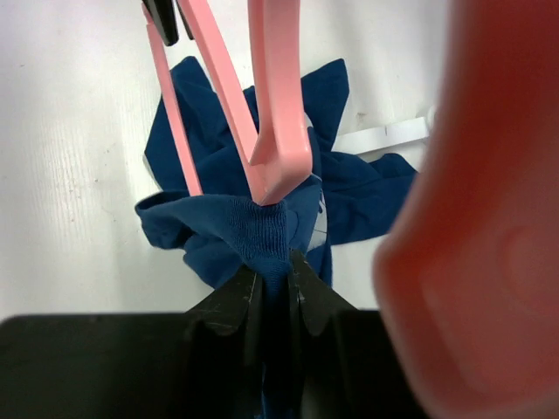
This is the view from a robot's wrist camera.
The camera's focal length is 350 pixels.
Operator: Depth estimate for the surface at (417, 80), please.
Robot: 0.490 meters
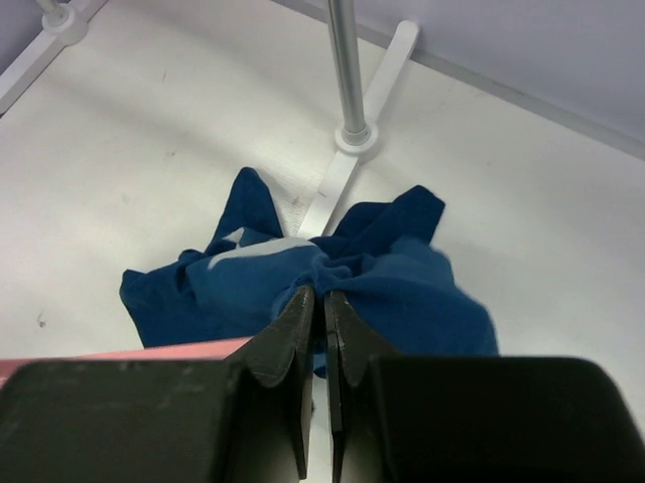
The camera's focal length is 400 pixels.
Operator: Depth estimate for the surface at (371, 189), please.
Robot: 0.498 meters
